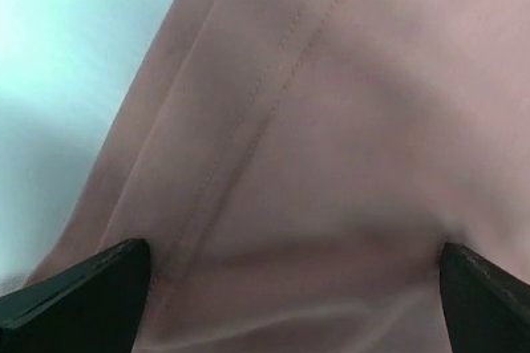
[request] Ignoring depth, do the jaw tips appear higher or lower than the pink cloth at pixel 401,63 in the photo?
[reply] Lower
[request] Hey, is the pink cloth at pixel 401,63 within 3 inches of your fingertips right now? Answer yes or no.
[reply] Yes
